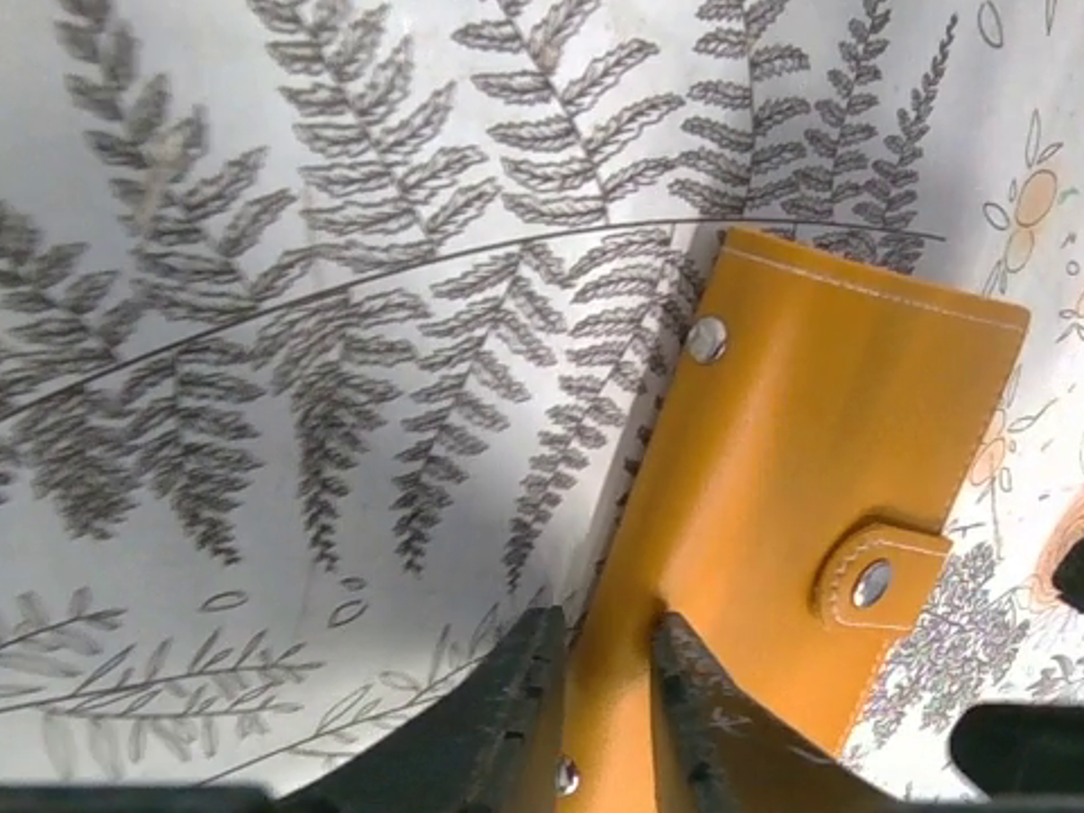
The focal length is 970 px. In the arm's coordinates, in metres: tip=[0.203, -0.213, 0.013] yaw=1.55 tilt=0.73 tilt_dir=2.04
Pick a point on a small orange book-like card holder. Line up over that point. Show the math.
Small orange book-like card holder: pixel (836, 389)
Going straight down, the gripper lands at: (597, 629)
Gap right in the image ≈ 0.036 m
Gap up in the image ≈ 0.034 m
Image right, in the arm's axes = (cos(yaw), sin(yaw)) = (cos(1.55), sin(1.55)) = (0.021, 1.000)
Image up, in the arm's axes = (-sin(yaw), cos(yaw)) = (-1.000, 0.021)
Move = gap right · image right + gap up · image up = 0.036 · (0.021, 1.000) + 0.034 · (-1.000, 0.021) = (-0.033, 0.037) m
Goal = tip + move = (0.203, -0.213) + (-0.033, 0.037) = (0.170, -0.176) m
Length of the move = √((-0.033)² + 0.037²) = 0.050 m
Lined up before moving (within 0.02 m)? 0.050 ≥ 0.02, so no
